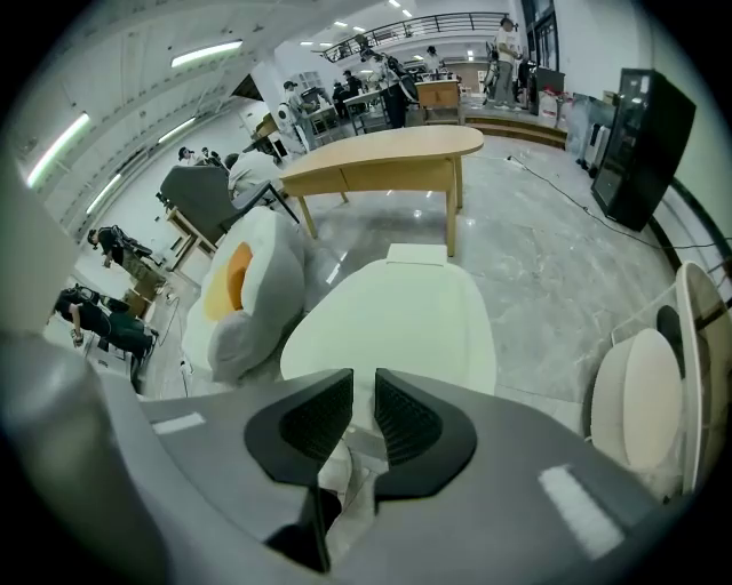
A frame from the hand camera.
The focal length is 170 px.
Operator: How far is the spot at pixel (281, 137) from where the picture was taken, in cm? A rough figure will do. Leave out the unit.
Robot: 305
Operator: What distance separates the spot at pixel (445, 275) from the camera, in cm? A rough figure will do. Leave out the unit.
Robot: 22
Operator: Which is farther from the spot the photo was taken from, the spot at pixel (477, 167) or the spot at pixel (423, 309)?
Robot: spot at pixel (477, 167)
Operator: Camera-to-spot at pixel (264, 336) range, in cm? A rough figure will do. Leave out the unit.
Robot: 52
